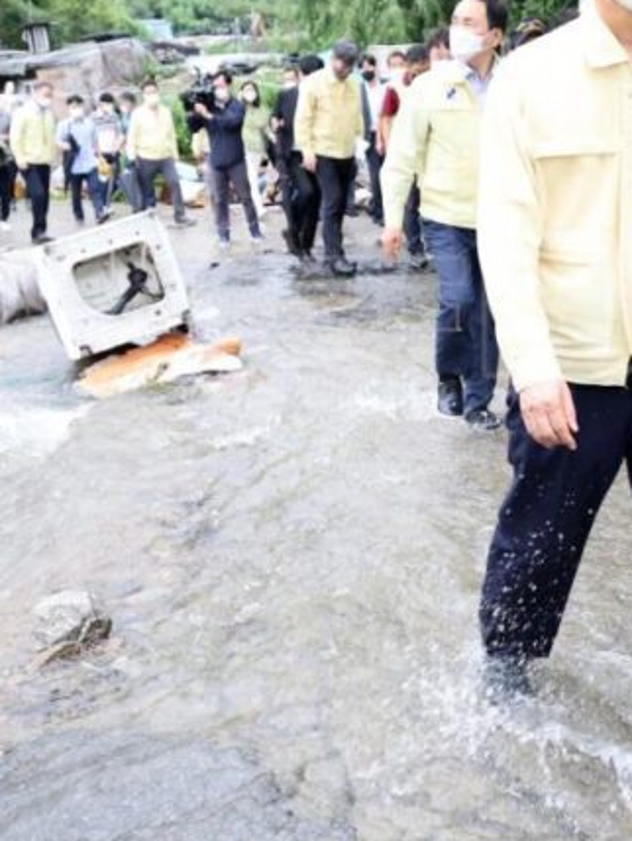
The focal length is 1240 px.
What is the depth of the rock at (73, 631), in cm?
396.7
